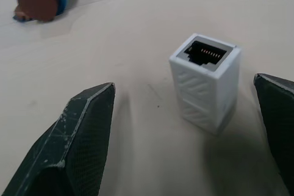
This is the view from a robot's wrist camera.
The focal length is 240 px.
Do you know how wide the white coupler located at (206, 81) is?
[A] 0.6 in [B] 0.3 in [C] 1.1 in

[C] 1.1 in

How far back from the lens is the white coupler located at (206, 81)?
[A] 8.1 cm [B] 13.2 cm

[A] 8.1 cm

